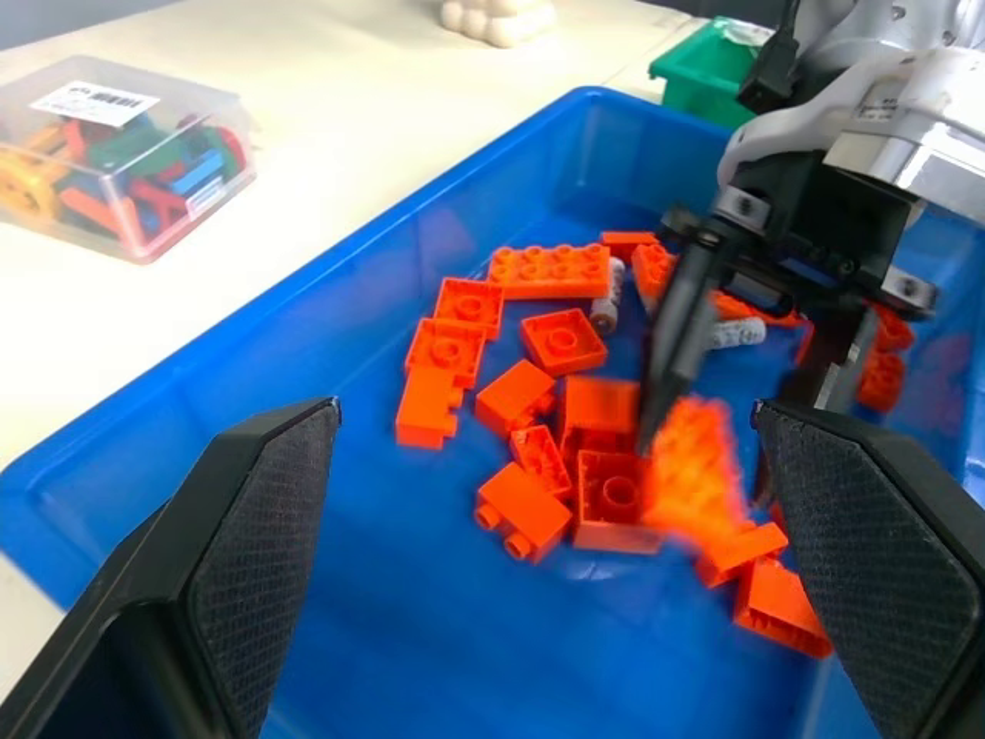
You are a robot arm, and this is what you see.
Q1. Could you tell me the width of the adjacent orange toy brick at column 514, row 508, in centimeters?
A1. Roughly 2.0 cm

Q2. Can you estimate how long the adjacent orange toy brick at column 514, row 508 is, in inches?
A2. Roughly 1.2 in

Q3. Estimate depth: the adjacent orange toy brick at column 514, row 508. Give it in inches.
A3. Roughly 8.2 in

